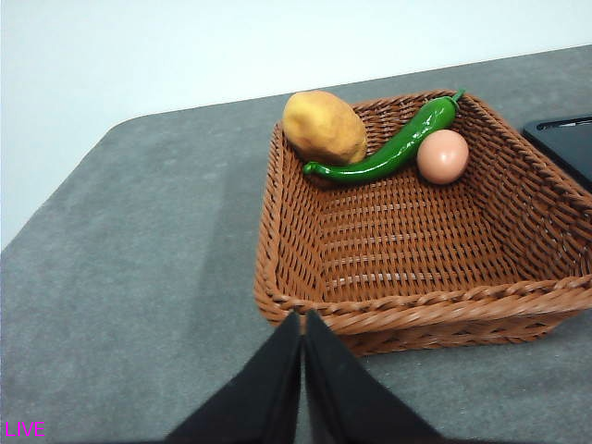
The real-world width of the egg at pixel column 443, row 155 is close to 1.7 inches.
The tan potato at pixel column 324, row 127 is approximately 3.1 inches in width.
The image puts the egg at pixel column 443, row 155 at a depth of 13.8 inches.
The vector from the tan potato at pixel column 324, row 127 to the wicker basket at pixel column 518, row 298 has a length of 8.4 inches.
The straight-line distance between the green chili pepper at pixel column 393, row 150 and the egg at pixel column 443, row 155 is 2.0 inches.
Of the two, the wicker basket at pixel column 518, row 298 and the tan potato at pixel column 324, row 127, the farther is the tan potato.
